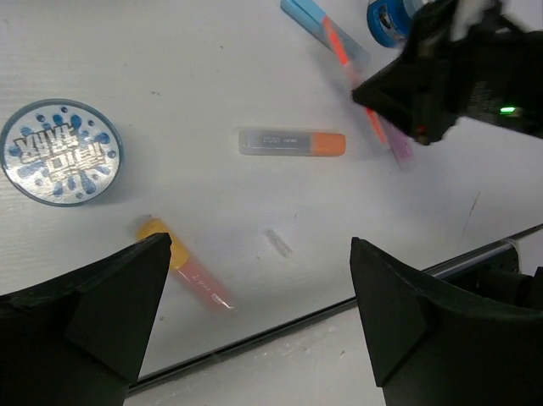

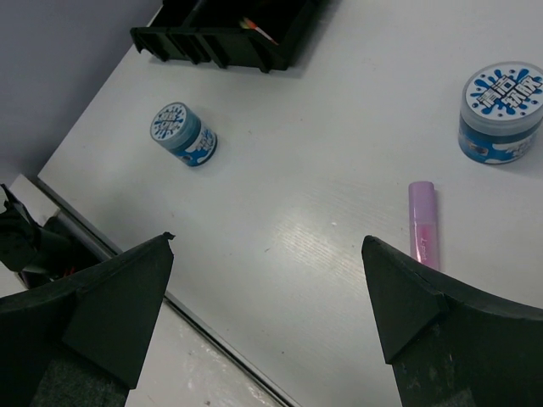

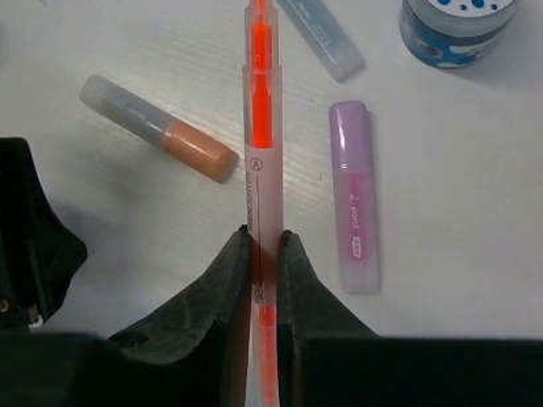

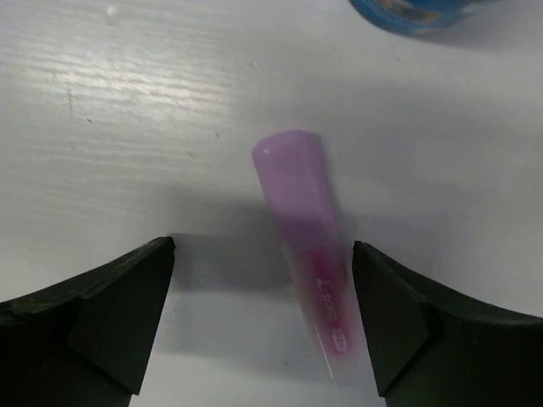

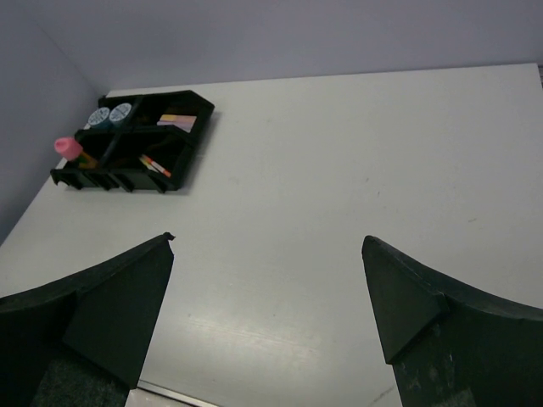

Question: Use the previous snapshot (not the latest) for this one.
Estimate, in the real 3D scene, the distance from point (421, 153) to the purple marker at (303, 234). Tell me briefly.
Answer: Roughly 6.2 cm.

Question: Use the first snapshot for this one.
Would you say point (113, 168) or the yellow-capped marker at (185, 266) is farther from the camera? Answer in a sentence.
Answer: The yellow-capped marker at (185, 266) is deeper.

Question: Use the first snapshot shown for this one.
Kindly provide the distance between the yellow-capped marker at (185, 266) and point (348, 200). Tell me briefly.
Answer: roughly 19.8 cm

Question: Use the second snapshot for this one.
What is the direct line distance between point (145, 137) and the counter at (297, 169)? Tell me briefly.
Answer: Somewhere around 30.4 cm.

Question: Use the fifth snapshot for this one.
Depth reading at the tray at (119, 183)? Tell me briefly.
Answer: Somewhere near 71.2 cm.

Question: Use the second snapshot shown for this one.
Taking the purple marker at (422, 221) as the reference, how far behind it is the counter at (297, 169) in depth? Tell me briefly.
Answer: Around 10.2 cm deeper.

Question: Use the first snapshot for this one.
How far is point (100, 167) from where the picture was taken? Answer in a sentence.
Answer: The camera is 20.2 cm from point (100, 167).

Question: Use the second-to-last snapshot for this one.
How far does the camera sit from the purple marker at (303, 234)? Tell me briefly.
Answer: 13.8 cm from the camera.

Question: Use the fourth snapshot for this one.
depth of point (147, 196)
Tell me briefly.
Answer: Somewhere near 14.8 cm.

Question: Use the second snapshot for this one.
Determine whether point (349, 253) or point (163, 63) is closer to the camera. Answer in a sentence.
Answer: That would be point (349, 253).

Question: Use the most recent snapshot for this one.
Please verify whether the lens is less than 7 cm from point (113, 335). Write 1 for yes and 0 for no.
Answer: 0

